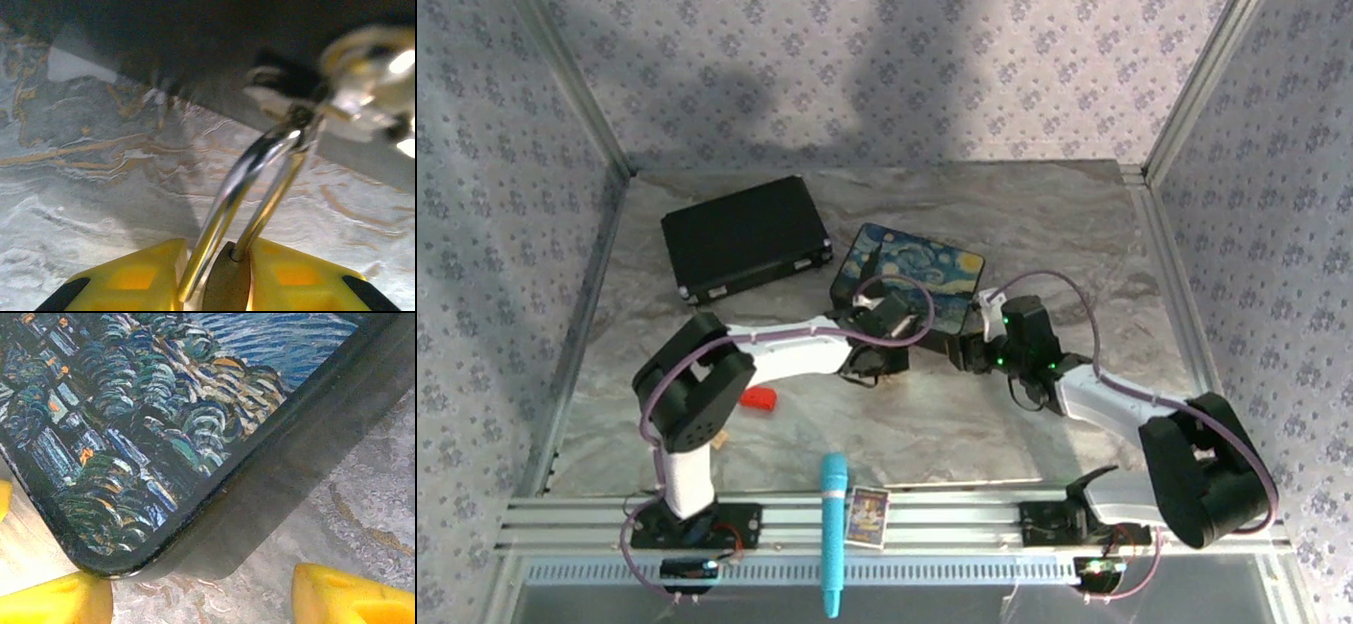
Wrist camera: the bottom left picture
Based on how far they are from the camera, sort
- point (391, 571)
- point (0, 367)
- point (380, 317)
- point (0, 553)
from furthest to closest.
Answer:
1. point (0, 553)
2. point (391, 571)
3. point (0, 367)
4. point (380, 317)

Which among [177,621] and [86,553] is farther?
[177,621]

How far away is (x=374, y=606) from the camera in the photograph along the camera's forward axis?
7.4 cm

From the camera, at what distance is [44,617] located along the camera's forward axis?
72 millimetres

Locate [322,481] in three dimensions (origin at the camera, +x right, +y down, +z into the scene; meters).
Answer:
(0.046, 0.005, 0.152)

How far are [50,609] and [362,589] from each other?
62mm

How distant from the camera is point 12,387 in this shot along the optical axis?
0.099 m

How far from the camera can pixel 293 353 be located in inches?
2.98

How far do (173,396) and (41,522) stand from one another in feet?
0.428

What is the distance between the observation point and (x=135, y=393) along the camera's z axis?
0.083m

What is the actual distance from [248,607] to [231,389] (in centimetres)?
9.7

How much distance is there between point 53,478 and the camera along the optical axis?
0.085 metres

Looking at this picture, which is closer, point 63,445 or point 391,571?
point 63,445

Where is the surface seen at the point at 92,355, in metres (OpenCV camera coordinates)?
(-0.029, -0.028, 0.091)

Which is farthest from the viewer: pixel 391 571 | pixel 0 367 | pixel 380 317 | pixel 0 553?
pixel 0 553

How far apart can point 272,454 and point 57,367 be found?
0.061 meters

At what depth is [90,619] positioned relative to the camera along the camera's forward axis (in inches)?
3.14

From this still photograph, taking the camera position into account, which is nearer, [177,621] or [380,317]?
[380,317]

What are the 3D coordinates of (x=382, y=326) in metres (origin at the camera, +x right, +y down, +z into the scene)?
(0.034, -0.028, 0.072)

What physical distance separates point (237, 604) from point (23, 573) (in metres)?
0.101

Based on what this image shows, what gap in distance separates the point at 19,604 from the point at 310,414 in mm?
68

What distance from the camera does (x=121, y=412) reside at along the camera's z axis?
0.083 m

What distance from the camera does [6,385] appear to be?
10.0 centimetres
